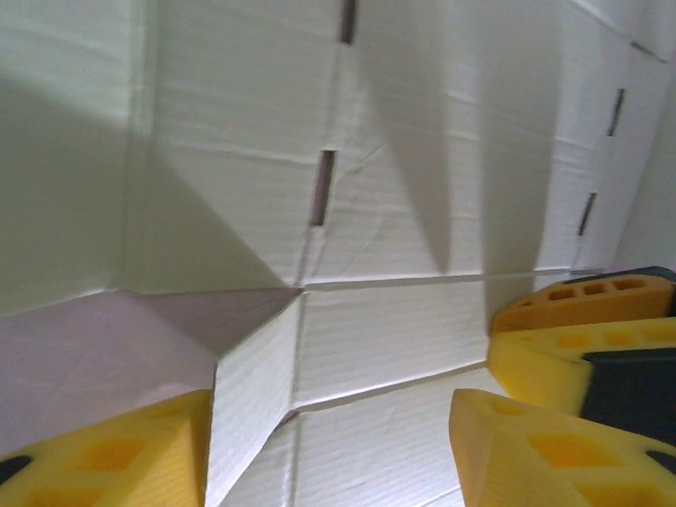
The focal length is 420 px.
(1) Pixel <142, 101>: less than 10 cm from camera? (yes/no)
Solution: Yes
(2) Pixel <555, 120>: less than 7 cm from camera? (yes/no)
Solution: No
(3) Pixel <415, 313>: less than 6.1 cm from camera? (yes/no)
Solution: No
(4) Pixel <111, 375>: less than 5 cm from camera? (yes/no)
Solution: No
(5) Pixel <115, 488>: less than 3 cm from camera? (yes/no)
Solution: No
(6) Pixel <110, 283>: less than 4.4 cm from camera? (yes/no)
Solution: No
